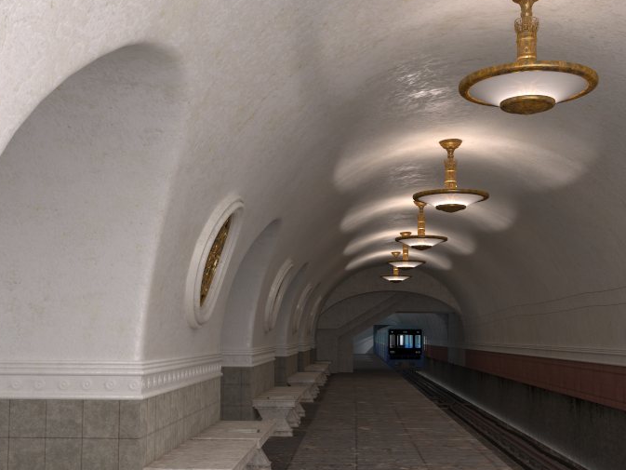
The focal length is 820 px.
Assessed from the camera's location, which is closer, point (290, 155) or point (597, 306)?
point (290, 155)

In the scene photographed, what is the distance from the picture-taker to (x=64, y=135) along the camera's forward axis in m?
5.13

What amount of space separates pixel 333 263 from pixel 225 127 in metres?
15.5

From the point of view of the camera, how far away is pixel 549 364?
17.3 meters

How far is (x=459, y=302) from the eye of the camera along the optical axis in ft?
96.5

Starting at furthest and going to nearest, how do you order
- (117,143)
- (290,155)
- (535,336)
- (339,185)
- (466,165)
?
(535,336), (466,165), (339,185), (290,155), (117,143)

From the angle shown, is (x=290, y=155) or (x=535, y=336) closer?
(x=290, y=155)

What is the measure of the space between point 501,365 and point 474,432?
220 cm

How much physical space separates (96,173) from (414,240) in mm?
10642

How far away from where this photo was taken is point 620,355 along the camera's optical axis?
1261 cm

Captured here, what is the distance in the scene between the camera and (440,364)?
4024 cm

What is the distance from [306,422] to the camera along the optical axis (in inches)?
527

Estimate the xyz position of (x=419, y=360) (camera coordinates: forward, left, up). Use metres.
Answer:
(46.44, -6.08, -7.13)

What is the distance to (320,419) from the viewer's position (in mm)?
13846

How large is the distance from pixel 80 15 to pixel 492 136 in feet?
26.5

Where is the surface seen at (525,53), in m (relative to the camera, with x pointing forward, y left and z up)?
(6.13, -1.56, 1.33)

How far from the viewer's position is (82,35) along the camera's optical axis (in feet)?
10.9

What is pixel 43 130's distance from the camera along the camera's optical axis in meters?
5.11

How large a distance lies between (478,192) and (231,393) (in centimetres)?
436

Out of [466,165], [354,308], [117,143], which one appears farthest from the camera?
[354,308]

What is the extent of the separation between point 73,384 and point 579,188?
7872 mm

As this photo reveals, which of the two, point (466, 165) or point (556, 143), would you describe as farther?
point (466, 165)

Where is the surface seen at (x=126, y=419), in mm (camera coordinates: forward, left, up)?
(5513, 1258, -1240)
